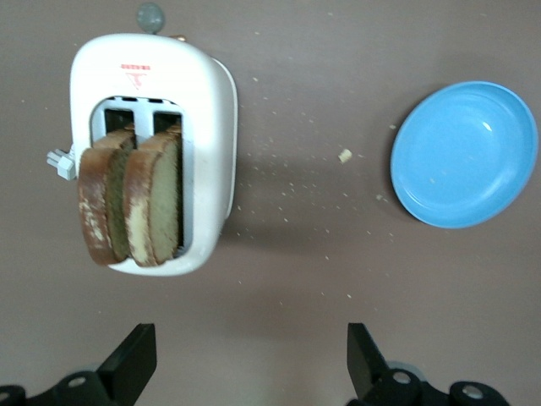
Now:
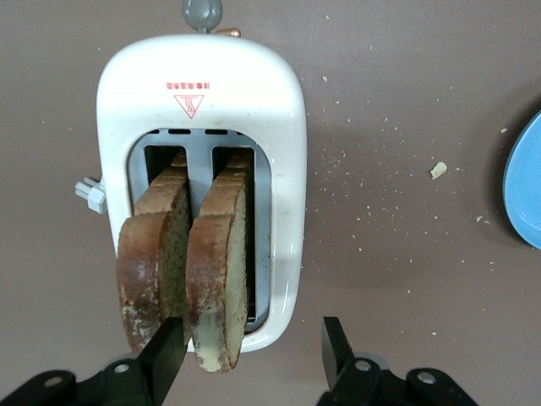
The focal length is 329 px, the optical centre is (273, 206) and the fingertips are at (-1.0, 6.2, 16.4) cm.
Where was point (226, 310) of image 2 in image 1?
[151, 211]
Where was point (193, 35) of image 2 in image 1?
[142, 34]
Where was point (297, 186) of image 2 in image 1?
[213, 142]
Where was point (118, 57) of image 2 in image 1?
[87, 46]
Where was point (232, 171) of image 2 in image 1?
[169, 132]
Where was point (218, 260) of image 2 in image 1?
[145, 173]
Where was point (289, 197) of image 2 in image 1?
[206, 149]
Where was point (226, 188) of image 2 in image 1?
[160, 138]
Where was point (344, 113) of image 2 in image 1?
[271, 107]
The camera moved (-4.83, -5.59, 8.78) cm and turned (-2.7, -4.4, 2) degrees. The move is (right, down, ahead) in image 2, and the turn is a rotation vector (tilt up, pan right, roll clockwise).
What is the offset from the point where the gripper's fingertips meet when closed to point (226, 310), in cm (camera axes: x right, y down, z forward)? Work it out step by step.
Same point in image 1: (151, 211)
Lens distortion: small
Without the rotation = (151, 211) rotated by (2.7, 4.4, -2) degrees = (179, 199)
Disparity in y = 199 - 310 = -111 px
Pixels from centre = 199 - 206 = -7 px
Depth = (focal length * move down - pixels from centre * move ahead) / disparity = (329 * (-5.59) - (-7) * 8.78) / (-111) = (-1839.11 - (-61.46)) / (-111) = -1777.65 / (-111) = 16.0 cm
Right of the camera = (x - centre x) * depth / focal length = (226 - 273) * 16.0 / 329 = -2.3 cm
Down from the camera = (y - centre y) * depth / focal length = (310 - 206) * 16.0 / 329 = 5.1 cm
Offset = (right, down, depth) - fingertips = (-2.3, 5.1, 16.0) - (-1.0, 6.2, 16.4) = (-1.3, -1.1, -0.4) cm
If I closed now, would that point be between the fingertips? maybe
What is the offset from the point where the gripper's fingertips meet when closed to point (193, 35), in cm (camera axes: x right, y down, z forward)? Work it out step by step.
Same point in image 1: (142, 34)
Lens distortion: small
Without the rotation = (142, 34) rotated by (2.7, 4.4, -2) degrees = (161, 23)
Disparity in x = 161 - 193 = -32 px
Pixels from centre = 161 - 273 = -112 px
Depth = (focal length * move right - pixels from centre * move ahead) / disparity = (329 * (-4.83) - (-112) * 8.78) / (-32) = (-1589.07 - (-983.36)) / (-32) = -605.71 / (-32) = 18.9 cm
Right of the camera = (x - centre x) * depth / focal length = (193 - 273) * 18.9 / 329 = -4.6 cm
Down from the camera = (y - centre y) * depth / focal length = (35 - 206) * 18.9 / 329 = -9.8 cm
Offset = (right, down, depth) - fingertips = (-4.6, -9.8, 18.9) - (-1.0, 6.2, 16.4) = (-3.6, -16.0, 2.5) cm
If I closed now, would that point be between the fingertips? no
